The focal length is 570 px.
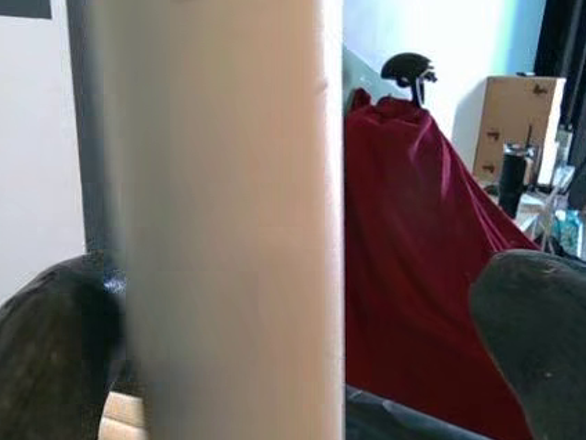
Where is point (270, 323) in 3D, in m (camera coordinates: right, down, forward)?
(-0.003, 0.013, 0.069)

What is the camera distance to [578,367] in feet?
0.238

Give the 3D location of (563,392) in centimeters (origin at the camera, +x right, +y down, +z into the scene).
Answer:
(3.5, 2.3, 7.5)

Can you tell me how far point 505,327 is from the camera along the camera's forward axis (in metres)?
0.091

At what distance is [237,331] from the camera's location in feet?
0.229

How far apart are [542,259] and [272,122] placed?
4.9cm

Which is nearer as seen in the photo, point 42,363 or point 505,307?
point 42,363

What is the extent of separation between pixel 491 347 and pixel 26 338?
0.073m

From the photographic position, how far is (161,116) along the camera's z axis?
2.59 inches

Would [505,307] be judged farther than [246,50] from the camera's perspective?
Yes

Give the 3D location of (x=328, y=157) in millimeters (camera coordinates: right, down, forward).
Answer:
(4, -8, 70)

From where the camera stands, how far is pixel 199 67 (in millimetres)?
63

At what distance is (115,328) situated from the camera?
0.082m

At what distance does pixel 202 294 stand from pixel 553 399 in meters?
0.049

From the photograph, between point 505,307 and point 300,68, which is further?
point 505,307

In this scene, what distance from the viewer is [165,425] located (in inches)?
3.00

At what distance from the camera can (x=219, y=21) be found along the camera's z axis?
0.062 meters

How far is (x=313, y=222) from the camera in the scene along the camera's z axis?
69 millimetres

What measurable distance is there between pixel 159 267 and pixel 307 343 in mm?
21

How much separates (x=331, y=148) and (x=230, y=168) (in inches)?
0.53
